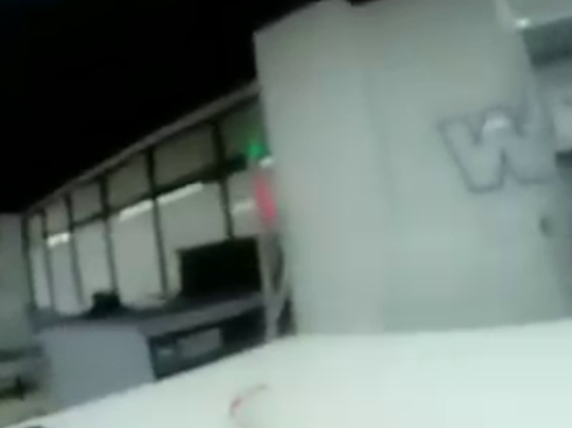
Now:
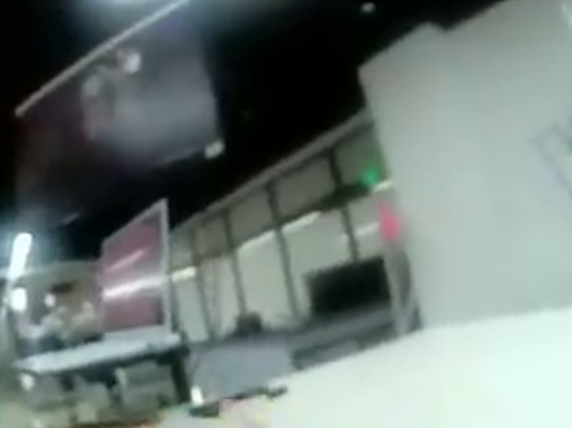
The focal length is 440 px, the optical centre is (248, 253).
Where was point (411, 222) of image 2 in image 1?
[291, 202]
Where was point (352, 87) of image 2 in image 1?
[247, 55]
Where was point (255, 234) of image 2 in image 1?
[131, 203]
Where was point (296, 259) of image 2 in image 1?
[170, 233]
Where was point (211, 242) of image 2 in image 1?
[86, 208]
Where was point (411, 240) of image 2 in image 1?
[289, 222]
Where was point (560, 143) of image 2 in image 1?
[466, 135]
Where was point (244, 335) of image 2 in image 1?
[100, 314]
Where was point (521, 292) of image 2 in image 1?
[407, 288]
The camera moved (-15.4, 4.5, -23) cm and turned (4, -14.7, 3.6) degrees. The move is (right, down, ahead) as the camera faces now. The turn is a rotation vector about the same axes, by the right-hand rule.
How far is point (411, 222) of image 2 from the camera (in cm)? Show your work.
Same point in image 1: (291, 202)
Lens distortion: too large to triangulate
Depth by eye ≈ 286.1 cm
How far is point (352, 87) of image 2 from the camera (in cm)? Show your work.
Same point in image 1: (247, 55)
Lens distortion: too large to triangulate
Depth by eye ≈ 338.5 cm
